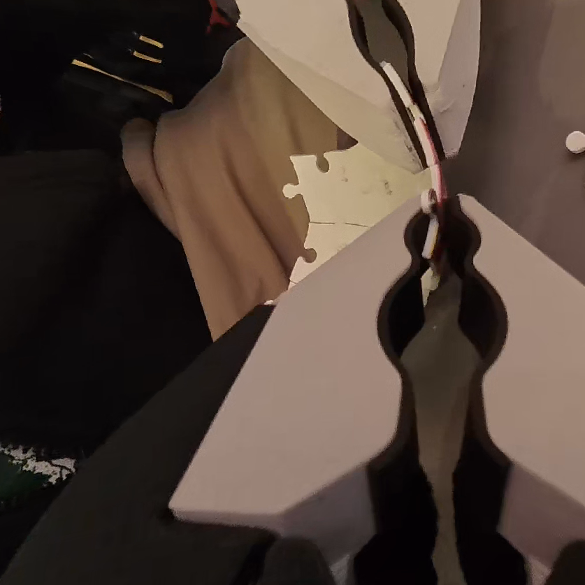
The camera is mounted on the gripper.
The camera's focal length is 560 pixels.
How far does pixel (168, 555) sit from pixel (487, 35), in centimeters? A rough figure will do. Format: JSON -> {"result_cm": 17}
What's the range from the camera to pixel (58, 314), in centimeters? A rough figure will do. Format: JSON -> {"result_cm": 28}
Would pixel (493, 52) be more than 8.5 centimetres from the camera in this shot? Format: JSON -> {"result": true}
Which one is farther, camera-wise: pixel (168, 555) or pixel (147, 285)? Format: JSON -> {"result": "pixel (147, 285)"}
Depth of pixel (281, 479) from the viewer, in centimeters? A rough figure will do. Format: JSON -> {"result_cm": 7}
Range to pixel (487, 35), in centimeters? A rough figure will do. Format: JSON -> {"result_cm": 17}
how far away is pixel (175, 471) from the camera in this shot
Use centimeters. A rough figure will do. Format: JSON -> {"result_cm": 8}
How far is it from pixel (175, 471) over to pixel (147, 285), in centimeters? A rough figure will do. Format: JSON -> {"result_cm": 24}
